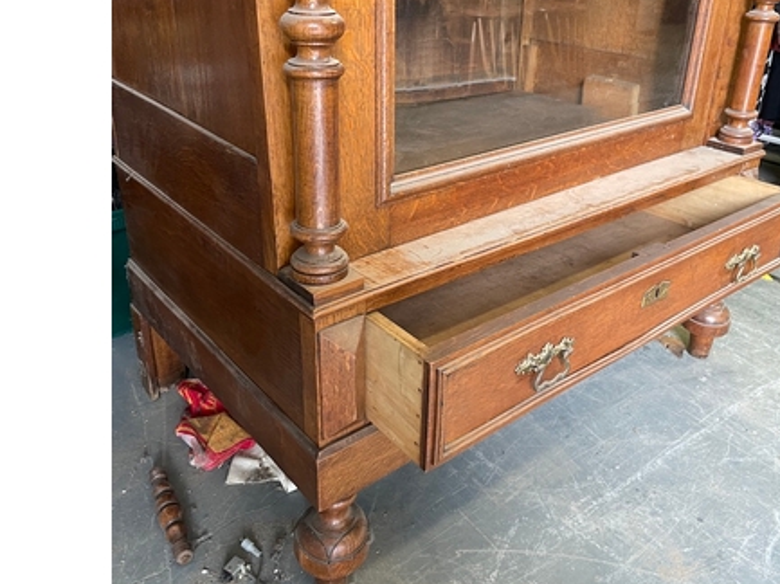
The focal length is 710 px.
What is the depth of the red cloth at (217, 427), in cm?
112.1
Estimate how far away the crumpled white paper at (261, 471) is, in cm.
108.0
